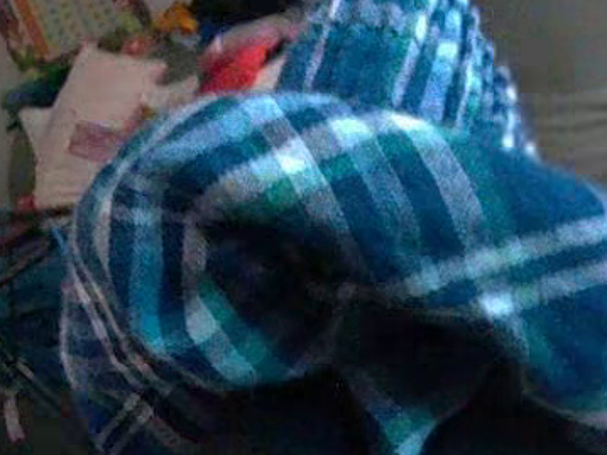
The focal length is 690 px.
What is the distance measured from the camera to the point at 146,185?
6.8 cm

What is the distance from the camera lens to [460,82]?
94mm

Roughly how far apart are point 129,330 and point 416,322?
30mm

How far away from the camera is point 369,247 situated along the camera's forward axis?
0.063m

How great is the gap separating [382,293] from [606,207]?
2.3cm

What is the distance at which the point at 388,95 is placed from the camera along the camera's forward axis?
0.088m

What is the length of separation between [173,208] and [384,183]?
0.021m

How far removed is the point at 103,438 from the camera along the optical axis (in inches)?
3.47

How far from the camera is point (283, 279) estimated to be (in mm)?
70

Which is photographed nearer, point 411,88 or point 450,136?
point 450,136

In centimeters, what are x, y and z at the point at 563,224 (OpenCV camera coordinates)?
(2.4, 0.0, 6.4)

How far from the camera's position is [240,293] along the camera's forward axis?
0.070m

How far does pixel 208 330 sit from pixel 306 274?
11mm

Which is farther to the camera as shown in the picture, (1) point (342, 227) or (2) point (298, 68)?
(2) point (298, 68)

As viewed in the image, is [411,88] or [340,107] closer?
[340,107]

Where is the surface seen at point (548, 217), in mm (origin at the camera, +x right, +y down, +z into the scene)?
(23, -1, 64)

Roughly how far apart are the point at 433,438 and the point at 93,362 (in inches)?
1.72

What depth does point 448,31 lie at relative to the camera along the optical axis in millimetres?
98

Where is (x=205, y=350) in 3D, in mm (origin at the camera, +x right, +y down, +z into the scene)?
(-10, 12, 68)

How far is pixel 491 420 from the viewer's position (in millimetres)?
66
